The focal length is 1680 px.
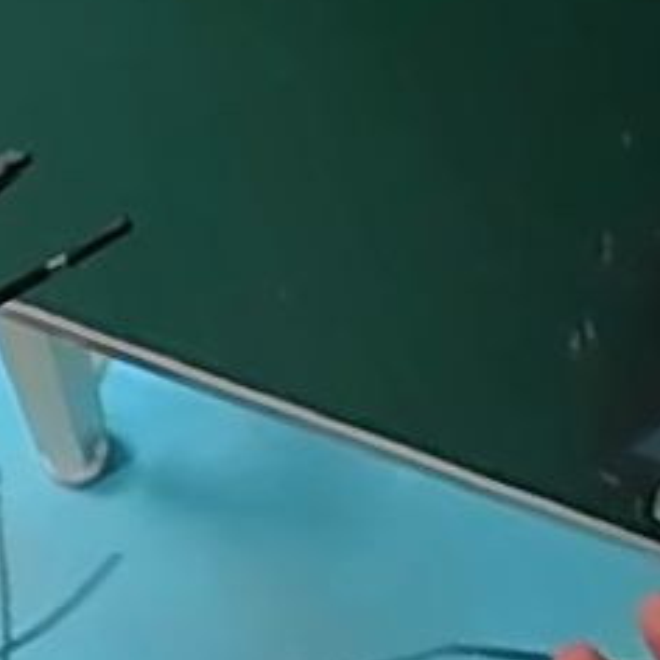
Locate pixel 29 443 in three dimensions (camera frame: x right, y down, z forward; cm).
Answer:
(-21.5, 8.1, 120.0)

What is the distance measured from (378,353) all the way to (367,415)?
0.070 ft

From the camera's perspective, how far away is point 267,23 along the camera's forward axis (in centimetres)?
59.8

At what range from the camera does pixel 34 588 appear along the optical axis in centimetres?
110.6

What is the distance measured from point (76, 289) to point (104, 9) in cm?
10.3

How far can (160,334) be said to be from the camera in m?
0.566

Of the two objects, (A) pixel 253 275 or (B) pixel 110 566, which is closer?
(A) pixel 253 275

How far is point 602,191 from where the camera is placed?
0.578m

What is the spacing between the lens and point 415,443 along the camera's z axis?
0.561 meters

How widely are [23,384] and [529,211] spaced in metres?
0.691

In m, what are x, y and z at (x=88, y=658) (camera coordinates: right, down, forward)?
(-0.158, 0.213, 1.108)

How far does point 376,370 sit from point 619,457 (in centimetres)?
8.3

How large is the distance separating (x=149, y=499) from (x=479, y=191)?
733 millimetres

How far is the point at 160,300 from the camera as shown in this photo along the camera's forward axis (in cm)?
57.1

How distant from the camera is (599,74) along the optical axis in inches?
23.15

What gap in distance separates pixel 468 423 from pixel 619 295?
66mm

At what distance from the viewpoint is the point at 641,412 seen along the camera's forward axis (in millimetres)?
550

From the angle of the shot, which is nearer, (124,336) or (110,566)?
(124,336)

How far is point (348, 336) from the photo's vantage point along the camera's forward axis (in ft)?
1.879

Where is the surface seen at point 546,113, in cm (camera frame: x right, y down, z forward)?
(7.5, -7.6, 58.8)
